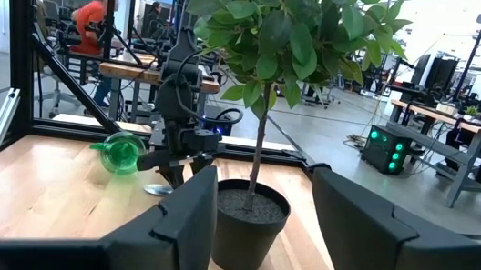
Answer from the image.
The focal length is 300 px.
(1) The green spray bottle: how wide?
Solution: 8.6 cm.
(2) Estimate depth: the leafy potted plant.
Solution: 29.8 cm.
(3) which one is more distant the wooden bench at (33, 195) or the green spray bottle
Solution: The green spray bottle.
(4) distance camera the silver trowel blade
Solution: 56.9 cm.
